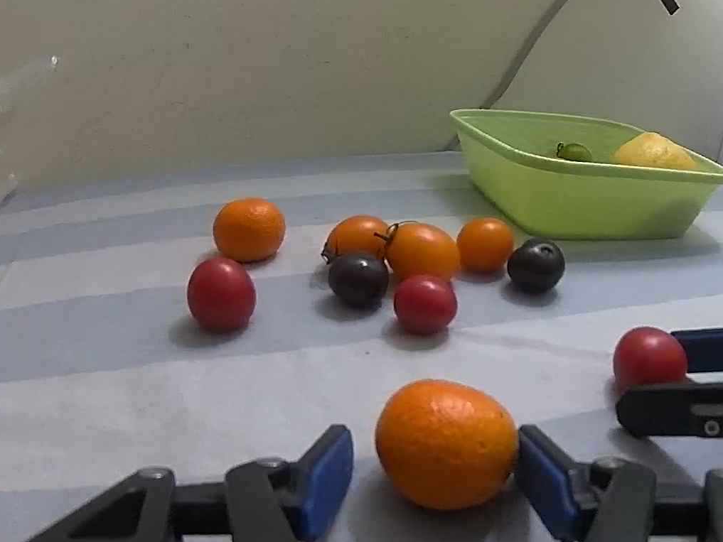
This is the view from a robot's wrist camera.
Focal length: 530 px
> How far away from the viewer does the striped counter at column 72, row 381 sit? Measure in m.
Approximately 0.18m.
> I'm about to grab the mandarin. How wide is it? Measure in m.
Approximately 0.04m.
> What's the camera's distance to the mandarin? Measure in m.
Approximately 0.13m.
